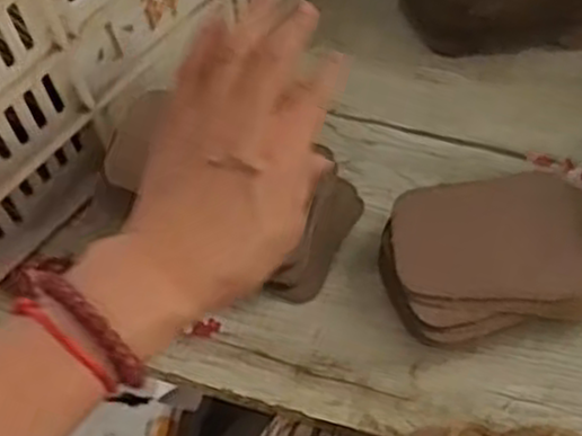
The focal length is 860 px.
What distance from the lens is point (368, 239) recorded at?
55.1cm

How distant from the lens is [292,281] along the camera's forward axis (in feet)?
1.732

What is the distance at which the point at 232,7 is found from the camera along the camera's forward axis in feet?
2.077

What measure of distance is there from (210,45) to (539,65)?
0.292 m

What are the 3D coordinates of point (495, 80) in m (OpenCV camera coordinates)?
(0.150, -0.101, 0.621)

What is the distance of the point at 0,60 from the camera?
18.97 inches

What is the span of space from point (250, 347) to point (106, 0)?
0.216 meters

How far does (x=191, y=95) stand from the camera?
1.396ft

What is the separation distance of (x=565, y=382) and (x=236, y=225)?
0.733ft

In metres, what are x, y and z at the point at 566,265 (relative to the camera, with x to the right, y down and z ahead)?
(0.159, 0.027, 0.478)

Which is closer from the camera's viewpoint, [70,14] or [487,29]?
[70,14]

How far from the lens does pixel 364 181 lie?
0.574m

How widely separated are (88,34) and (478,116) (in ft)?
0.853

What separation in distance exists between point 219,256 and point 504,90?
312 mm

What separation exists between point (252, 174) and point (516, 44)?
318mm

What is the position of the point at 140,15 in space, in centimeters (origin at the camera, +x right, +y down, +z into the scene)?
(-8.9, -12.3, 55.3)

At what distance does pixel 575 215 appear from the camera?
491mm

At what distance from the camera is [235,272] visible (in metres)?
0.393

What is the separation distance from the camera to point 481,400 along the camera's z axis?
48.0 cm

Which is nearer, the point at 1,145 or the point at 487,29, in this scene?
the point at 1,145
